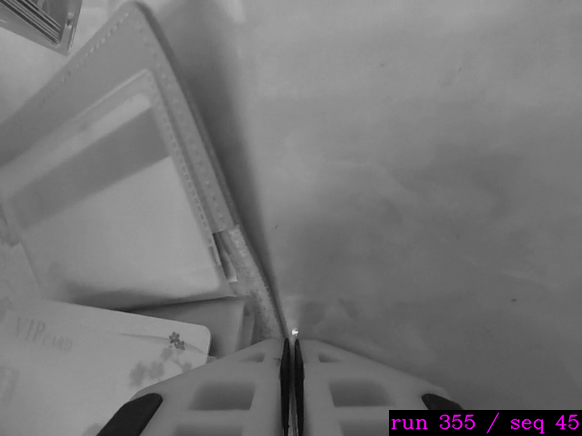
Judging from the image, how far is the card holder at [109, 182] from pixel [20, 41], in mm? Roughly 98 mm.
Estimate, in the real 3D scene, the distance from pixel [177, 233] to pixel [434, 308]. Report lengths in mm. ~66 mm
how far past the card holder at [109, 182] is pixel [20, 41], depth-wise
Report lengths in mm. Depth difference is 44 mm.
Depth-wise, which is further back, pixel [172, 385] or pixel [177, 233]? Pixel [177, 233], it's more distant.
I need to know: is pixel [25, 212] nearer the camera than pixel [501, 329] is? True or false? False
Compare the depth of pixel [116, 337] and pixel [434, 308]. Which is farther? Farther: pixel [116, 337]
